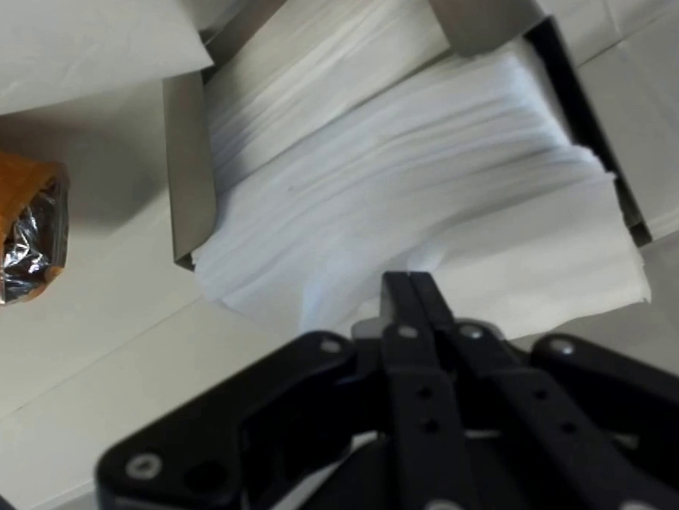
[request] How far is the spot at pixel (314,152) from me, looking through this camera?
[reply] ~17.6 cm.
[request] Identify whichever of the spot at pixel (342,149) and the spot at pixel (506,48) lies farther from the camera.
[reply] The spot at pixel (342,149).
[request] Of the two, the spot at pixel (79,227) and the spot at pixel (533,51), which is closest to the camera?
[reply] The spot at pixel (533,51).
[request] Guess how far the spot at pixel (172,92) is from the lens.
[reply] ~22.6 cm.
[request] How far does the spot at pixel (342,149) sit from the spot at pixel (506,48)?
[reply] ~5.3 cm.
